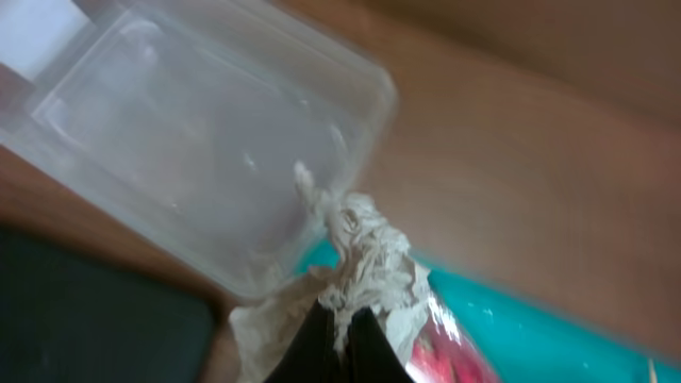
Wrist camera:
line length the surface at 471,337 to the surface at 424,226	0.11 metres
the surface at 524,328 distance from lens	0.31 metres
camera range to the surface at 498,154	0.35 metres
